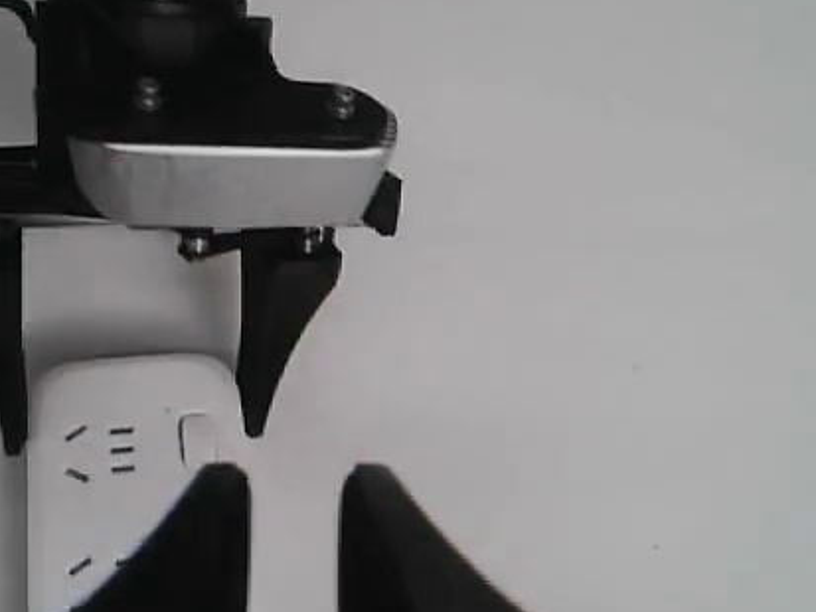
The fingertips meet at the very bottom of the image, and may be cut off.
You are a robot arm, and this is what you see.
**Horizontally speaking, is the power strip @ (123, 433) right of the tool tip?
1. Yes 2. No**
2. No

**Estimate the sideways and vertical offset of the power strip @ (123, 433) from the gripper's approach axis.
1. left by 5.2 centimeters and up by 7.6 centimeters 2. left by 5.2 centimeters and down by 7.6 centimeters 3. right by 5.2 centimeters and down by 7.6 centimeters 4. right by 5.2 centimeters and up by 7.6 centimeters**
2. left by 5.2 centimeters and down by 7.6 centimeters

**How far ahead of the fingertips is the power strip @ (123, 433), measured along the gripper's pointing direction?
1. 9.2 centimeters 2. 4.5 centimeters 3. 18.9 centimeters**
3. 18.9 centimeters

